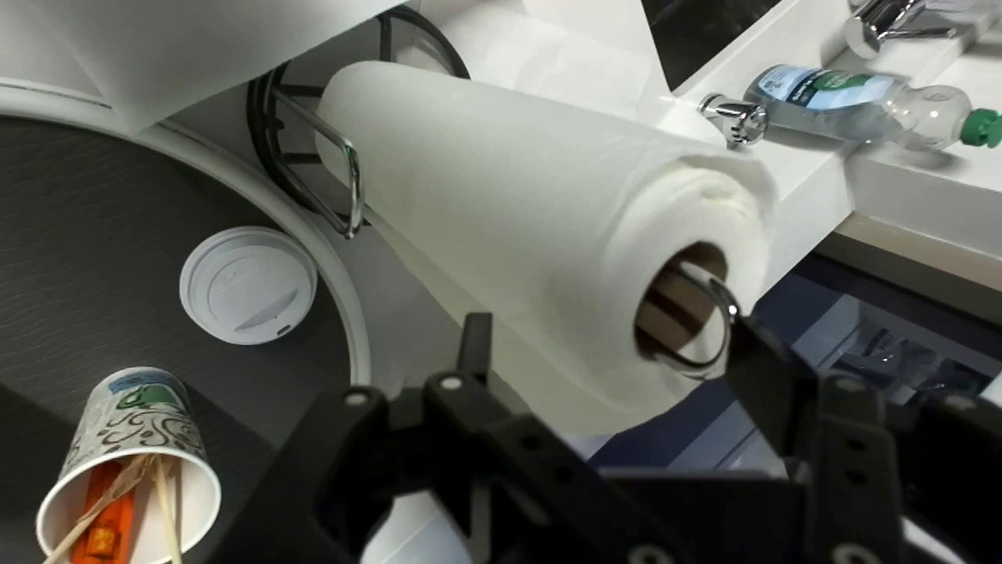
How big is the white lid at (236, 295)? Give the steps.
True span ≈ 8.9 cm
Opposite edges: (203, 329), (293, 239)
Span in pixels = √((293 − 203)² + (329 − 239)²) = 127 px
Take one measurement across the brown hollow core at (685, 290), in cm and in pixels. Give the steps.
True span ≈ 4.3 cm
Opposite edges: (650, 356), (711, 244)
Span in pixels = √((711 − 650)² + (356 − 244)²) = 128 px
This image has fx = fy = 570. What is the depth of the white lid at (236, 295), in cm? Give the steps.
Depth = focal length × true span / span in pixels = 570 × 8.9 / 127 = 39.9 cm
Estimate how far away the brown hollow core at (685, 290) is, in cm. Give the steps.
Depth = focal length × true span / span in pixels = 570 × 4.3 / 128 = 19.1 cm
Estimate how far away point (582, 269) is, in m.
0.182
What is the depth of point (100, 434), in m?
0.331
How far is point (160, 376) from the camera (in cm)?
40.2
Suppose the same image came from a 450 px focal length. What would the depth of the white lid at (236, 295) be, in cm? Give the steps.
Depth = focal length × true span / span in pixels = 450 × 8.9 / 127 = 31.5 cm
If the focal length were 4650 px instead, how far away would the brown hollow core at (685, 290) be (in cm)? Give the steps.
Depth = focal length × true span / span in pixels = 4650 × 4.3 / 128 = 156.2 cm
